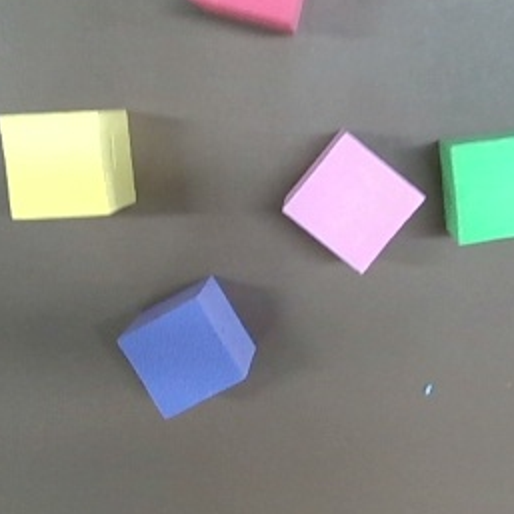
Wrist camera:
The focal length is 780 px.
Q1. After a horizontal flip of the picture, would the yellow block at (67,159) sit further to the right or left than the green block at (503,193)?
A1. right

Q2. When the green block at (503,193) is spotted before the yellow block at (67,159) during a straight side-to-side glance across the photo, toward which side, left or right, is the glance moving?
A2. left

